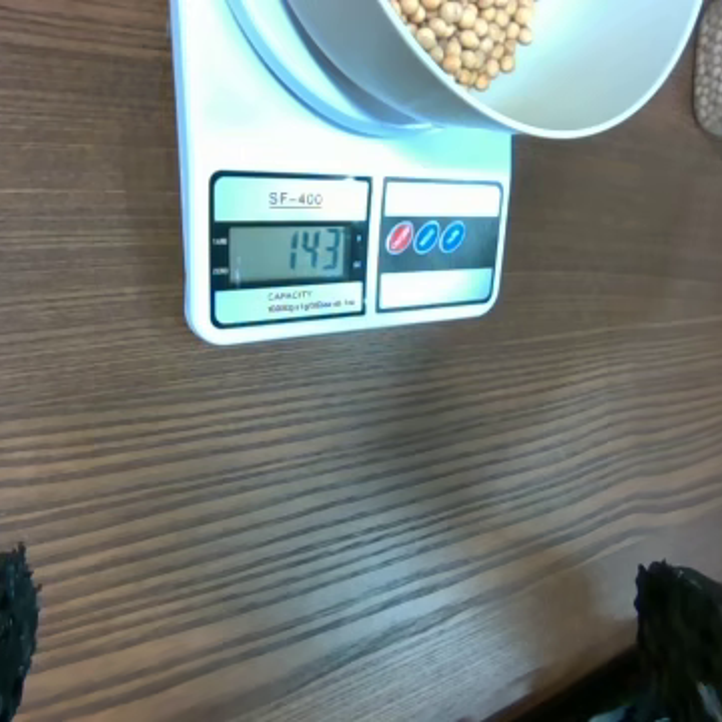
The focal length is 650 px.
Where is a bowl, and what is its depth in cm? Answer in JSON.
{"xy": [598, 59], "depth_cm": 23.5}
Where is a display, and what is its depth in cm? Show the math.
Pixel: (277, 251)
Edges: (288, 227), (288, 279)
Span in the image = 279 - 227 = 52 px
Physical span ≈ 1.9 cm
Distance = focal length × physical span / span in the image = 650 × 1.9 / 52 = 23.8 cm
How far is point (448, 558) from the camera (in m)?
0.338
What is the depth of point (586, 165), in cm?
35.6
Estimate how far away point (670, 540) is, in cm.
46.0
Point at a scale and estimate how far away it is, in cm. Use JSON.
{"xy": [343, 197], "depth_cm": 25.1}
